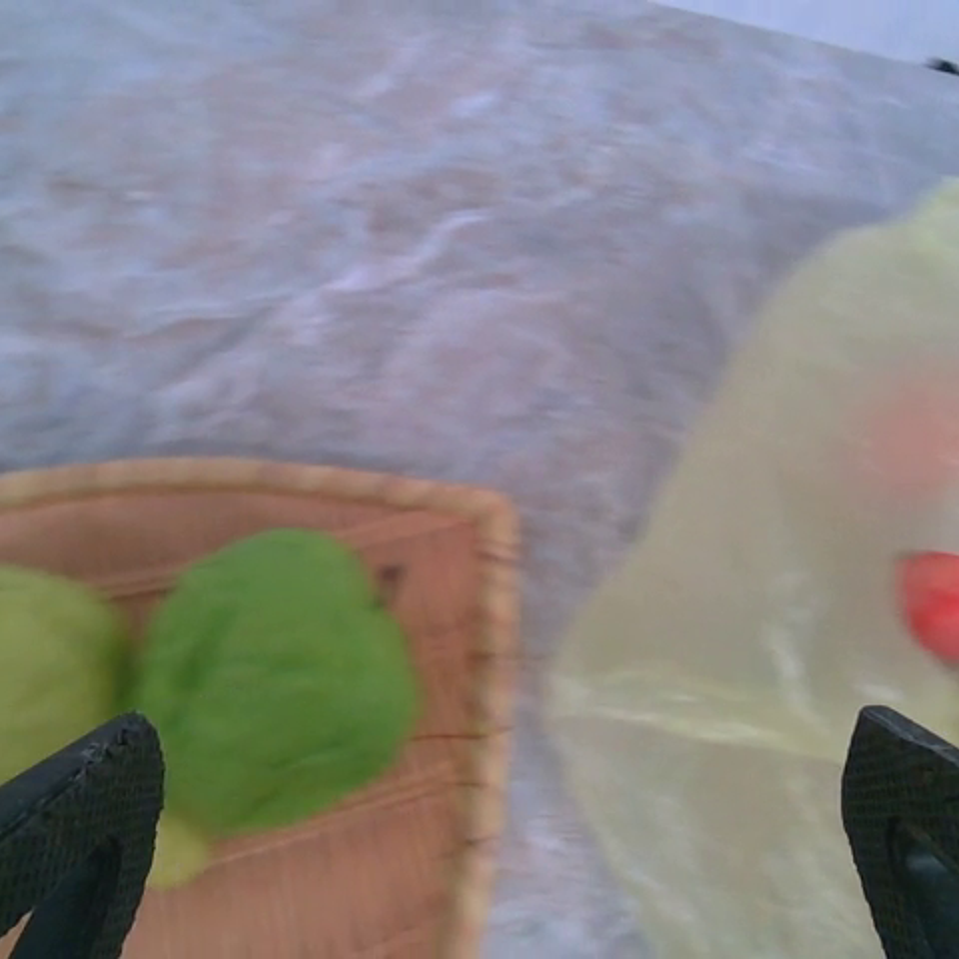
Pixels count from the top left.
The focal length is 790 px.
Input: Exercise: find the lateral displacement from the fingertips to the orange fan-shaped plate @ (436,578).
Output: Left 1.9 centimeters
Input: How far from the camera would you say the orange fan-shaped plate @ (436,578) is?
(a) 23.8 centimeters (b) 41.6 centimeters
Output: a
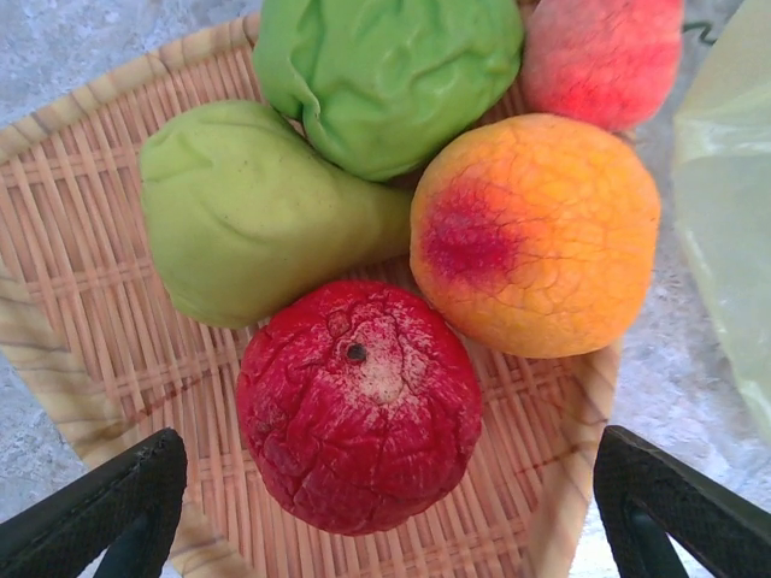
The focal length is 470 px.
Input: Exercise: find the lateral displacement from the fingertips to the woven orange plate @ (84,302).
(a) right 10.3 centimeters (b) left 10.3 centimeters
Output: b
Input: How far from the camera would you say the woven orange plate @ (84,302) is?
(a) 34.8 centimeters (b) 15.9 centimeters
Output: b
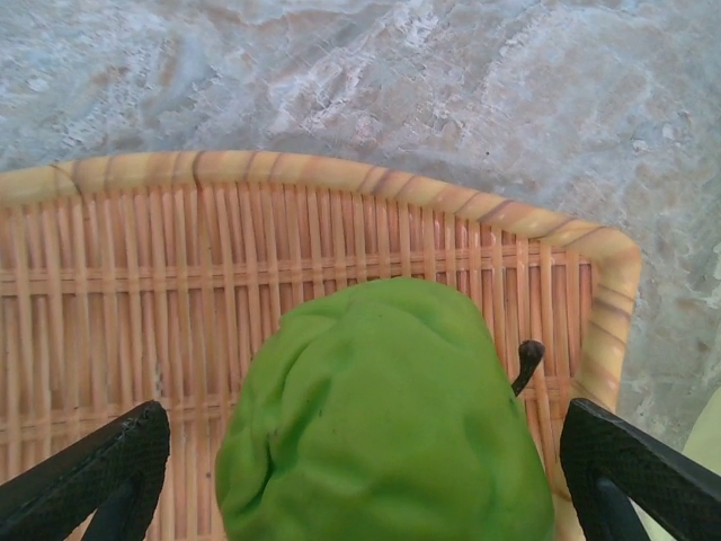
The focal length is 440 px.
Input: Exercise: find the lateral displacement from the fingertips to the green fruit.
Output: Right 0.3 centimeters
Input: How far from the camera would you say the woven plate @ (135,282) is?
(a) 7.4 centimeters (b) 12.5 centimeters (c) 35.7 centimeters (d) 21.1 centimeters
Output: b
